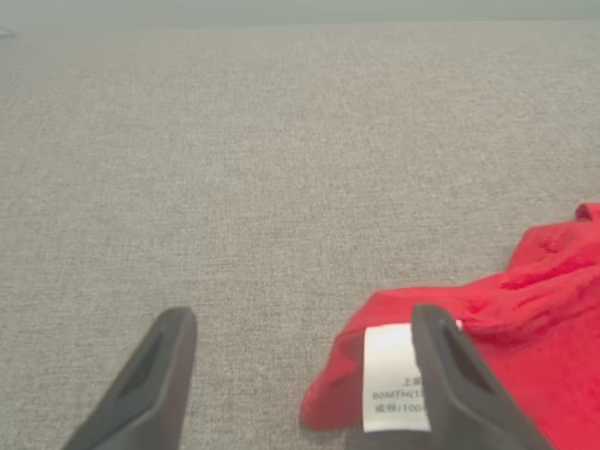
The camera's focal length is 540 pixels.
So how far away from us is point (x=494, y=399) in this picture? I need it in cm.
approx. 7.7 cm
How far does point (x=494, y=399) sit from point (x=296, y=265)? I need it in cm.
approx. 16.1 cm
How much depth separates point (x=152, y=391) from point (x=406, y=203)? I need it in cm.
approx. 18.2 cm
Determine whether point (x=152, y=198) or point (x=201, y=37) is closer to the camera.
point (x=152, y=198)
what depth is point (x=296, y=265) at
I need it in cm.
approx. 23.5 cm
